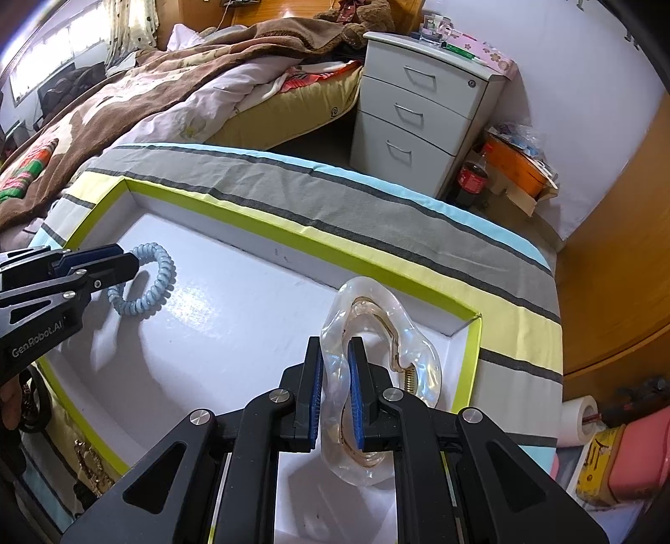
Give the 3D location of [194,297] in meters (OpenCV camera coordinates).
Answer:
(-0.085, 0.010, 0.141)

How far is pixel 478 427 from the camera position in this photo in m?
0.06

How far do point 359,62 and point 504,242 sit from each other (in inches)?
34.52

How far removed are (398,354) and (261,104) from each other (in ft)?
2.31

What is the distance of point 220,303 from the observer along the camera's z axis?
0.14 metres

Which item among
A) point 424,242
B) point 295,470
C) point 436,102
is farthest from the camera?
point 436,102

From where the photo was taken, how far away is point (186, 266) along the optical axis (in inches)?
5.93

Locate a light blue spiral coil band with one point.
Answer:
(145,279)

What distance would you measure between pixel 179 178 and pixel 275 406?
0.22 m

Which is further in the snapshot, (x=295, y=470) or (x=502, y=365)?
(x=502, y=365)

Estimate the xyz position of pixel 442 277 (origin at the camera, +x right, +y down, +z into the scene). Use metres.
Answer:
(0.075, -0.003, 0.167)

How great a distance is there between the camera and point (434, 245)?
0.588 ft

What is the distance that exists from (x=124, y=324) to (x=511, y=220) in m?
1.15

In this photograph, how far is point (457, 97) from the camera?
52.1 centimetres

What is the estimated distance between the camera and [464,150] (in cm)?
70.6

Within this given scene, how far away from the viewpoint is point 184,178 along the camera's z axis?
195 mm

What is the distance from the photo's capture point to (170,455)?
45mm

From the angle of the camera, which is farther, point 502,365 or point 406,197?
point 406,197
